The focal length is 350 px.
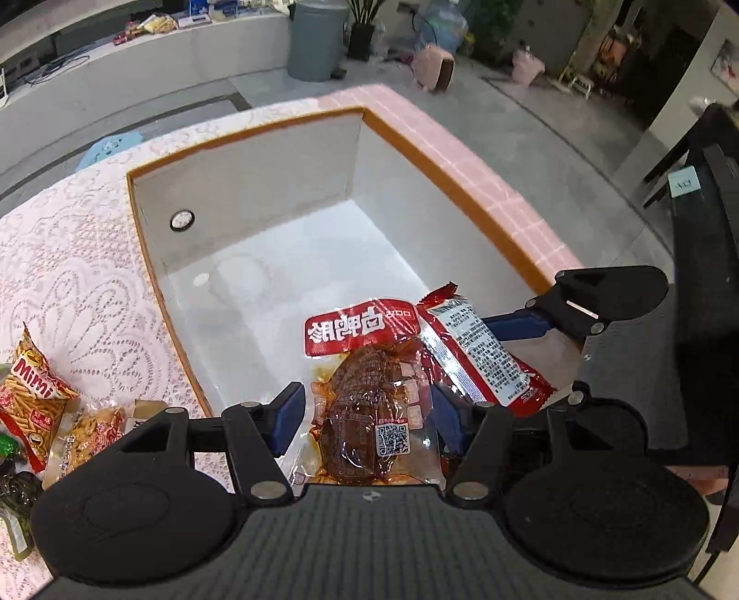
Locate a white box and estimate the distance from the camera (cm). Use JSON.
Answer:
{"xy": [258, 193], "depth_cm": 28.9}

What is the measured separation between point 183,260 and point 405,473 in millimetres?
271

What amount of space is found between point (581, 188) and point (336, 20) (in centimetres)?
136.0

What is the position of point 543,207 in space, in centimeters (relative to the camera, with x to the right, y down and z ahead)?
(67.3, -39.0, 119.1)

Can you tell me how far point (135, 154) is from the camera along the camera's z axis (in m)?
0.354

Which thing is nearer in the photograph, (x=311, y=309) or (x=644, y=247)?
(x=311, y=309)

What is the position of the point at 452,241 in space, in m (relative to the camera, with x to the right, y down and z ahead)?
(0.066, -0.054, 0.272)

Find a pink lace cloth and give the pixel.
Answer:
(69,258)

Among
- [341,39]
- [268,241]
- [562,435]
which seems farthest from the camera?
[341,39]

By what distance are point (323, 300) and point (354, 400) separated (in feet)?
0.552

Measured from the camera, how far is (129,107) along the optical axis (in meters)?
1.060

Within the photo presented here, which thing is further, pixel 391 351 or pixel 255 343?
pixel 255 343

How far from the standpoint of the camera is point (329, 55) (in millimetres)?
1260

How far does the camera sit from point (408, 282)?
327mm

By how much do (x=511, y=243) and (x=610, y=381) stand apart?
0.445ft

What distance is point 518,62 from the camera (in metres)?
1.916

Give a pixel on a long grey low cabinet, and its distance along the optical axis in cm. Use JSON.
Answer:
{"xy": [153, 69], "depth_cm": 98.6}

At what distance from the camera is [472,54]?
6.772 feet

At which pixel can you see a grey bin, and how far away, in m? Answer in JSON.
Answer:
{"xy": [316, 39], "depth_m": 1.158}

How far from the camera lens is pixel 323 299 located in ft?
0.985

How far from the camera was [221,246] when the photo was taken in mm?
304
